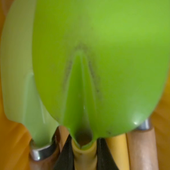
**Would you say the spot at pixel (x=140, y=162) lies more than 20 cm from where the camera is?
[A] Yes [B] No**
B

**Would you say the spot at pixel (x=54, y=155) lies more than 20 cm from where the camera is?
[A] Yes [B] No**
B

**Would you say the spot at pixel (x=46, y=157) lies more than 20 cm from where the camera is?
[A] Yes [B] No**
B

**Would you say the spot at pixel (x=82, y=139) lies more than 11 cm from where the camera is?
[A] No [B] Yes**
A

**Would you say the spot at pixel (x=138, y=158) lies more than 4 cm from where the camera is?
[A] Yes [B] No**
A

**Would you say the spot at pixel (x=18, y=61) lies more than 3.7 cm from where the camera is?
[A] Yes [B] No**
A

